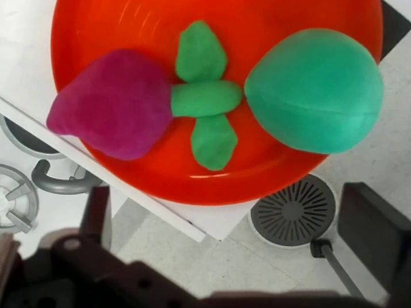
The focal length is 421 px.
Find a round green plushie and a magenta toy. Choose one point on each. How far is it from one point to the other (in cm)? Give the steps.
Round green plushie: at (316, 90), depth ≈ 19.8 cm
Magenta toy: at (124, 108), depth ≈ 22.4 cm
Difference in the image plane ≈ 9.2 cm
Depth difference = 22.4 − 19.8 = 2.6 cm
Total distance = √(difference in the image plane² + depth difference²) = √(9.2² + 2.6²) = 9.6 cm
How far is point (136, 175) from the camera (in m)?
0.268
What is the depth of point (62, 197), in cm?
71.5
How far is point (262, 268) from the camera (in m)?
1.244
